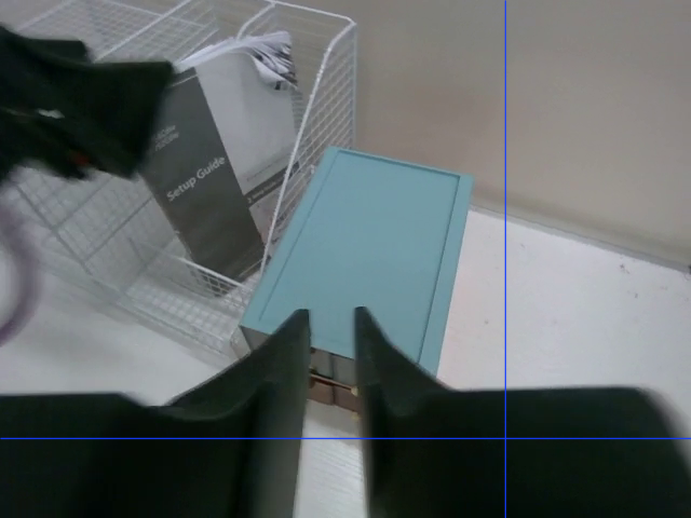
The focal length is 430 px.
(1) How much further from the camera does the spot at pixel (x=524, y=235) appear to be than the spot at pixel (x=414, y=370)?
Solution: 50.2 centimeters
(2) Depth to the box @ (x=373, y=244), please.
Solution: 39.6 centimeters
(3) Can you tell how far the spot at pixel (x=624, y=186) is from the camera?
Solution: 52.7 centimeters
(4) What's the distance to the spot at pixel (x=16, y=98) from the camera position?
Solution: 21.2 centimeters
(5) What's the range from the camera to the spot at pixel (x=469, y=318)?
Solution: 51.7 centimeters
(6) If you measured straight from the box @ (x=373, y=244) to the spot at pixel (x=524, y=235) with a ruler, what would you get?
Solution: 29.7 centimeters
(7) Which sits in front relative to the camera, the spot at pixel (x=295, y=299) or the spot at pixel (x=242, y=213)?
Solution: the spot at pixel (x=295, y=299)
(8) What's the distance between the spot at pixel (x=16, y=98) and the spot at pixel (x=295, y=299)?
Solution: 22.4 centimeters
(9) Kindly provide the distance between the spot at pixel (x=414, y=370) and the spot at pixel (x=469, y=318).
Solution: 44.9 centimeters
